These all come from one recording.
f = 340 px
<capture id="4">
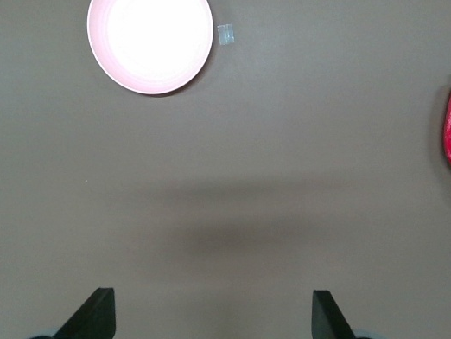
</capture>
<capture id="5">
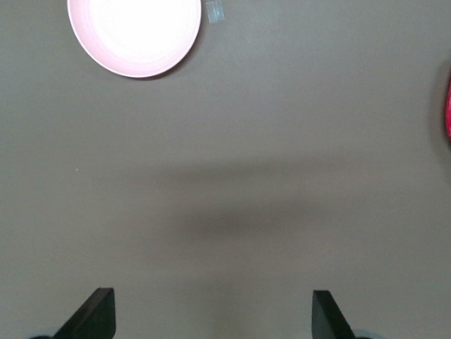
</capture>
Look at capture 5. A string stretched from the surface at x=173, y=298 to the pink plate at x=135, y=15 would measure 494 mm.
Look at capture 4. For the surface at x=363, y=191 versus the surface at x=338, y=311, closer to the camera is the surface at x=338, y=311.
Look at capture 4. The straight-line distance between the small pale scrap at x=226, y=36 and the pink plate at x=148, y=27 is 126 mm.
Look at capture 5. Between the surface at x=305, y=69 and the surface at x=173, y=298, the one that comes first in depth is the surface at x=305, y=69.
